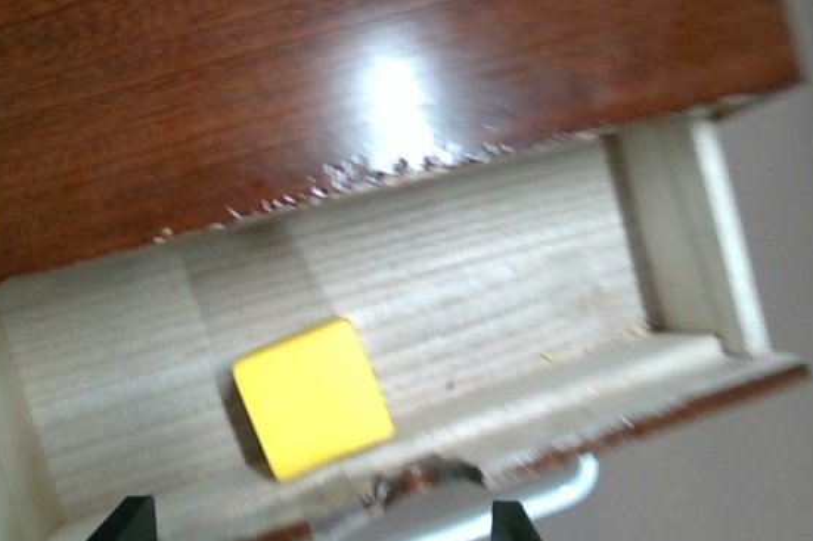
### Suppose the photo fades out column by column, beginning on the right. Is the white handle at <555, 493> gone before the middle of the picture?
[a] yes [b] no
[a] yes

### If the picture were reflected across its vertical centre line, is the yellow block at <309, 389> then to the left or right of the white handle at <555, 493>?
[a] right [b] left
[a] right

